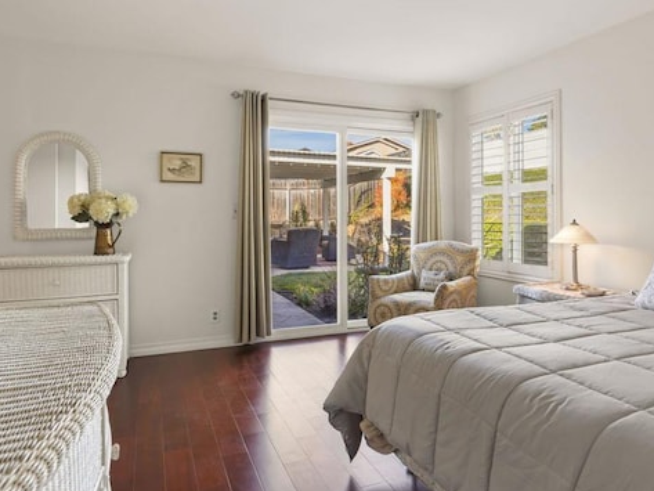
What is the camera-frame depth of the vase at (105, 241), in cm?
390.8
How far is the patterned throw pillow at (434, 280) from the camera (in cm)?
464.3
